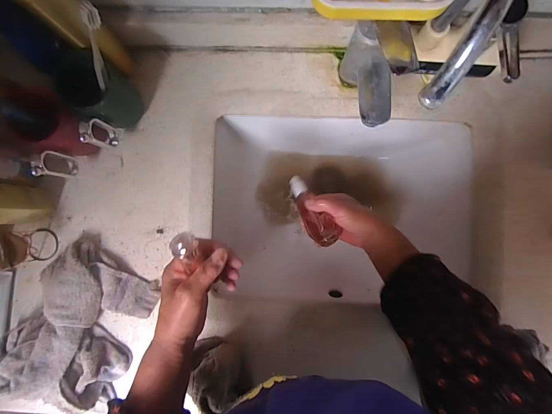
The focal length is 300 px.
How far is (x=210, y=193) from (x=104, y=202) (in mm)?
163

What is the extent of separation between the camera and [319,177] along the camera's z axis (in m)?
0.62

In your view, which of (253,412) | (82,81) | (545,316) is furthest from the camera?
(545,316)

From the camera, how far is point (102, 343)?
44.9cm

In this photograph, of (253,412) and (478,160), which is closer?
(253,412)

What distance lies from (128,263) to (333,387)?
1.121 feet

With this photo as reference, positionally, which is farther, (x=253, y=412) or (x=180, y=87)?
(x=180, y=87)

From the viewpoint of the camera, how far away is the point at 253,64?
467 millimetres

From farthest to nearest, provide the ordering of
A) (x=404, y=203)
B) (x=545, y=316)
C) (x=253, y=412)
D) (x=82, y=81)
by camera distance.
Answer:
1. (x=404, y=203)
2. (x=545, y=316)
3. (x=82, y=81)
4. (x=253, y=412)

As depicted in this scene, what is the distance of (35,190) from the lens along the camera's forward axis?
18.00 inches

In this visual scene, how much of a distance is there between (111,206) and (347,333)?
410 millimetres

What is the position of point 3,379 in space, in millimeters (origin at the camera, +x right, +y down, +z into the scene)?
(-364, 230, 400)

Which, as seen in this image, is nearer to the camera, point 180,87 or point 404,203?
point 180,87

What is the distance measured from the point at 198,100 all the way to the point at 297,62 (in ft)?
0.54

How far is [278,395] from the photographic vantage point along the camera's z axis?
280mm

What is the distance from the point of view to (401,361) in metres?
0.43

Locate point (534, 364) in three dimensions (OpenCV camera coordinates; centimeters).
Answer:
(24.4, 14.9, 28.3)

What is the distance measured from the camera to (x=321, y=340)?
451mm

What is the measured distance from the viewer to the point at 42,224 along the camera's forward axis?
0.47 meters

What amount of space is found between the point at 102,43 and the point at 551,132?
0.65 meters

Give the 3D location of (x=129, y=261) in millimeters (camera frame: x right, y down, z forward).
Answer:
(-225, 84, 461)

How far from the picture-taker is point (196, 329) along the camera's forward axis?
0.35m

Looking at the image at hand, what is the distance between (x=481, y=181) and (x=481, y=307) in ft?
0.71
